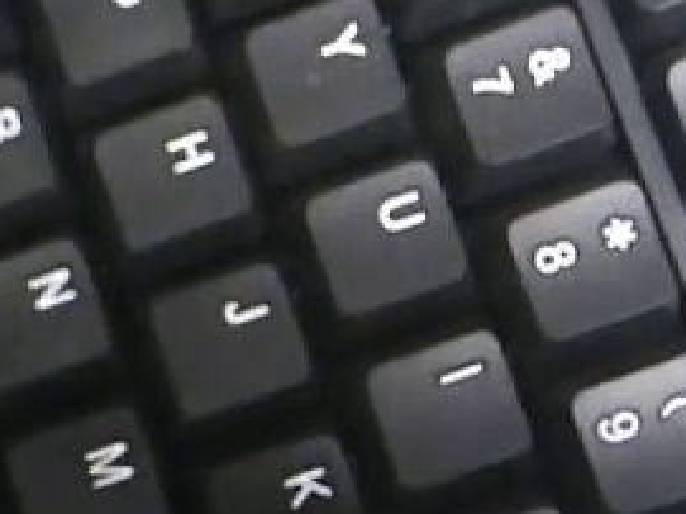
Depth estimate for the surface at (x=378, y=264), please. Answer in centimetres.
Maybe 13.1 cm.
Where along the depth axis is the surface at (x=125, y=92), counting from the camera? Answer in centimetres.
Close to 13.6 cm.
Estimate the distance that separates the surface at (x=310, y=312) and the surface at (x=560, y=353). Answer in centimetres.
Around 2.6 cm.
Depth estimate for the surface at (x=575, y=267), please. Answer in centimetres.
13.0 cm from the camera.
What's the distance to the surface at (x=310, y=201) from the camera position? Answer in centimetres.
Approximately 13.2 cm.
Checking: how far is the surface at (x=310, y=312) from my camera right now? Answer in centimetres.
About 13.2 cm from the camera.
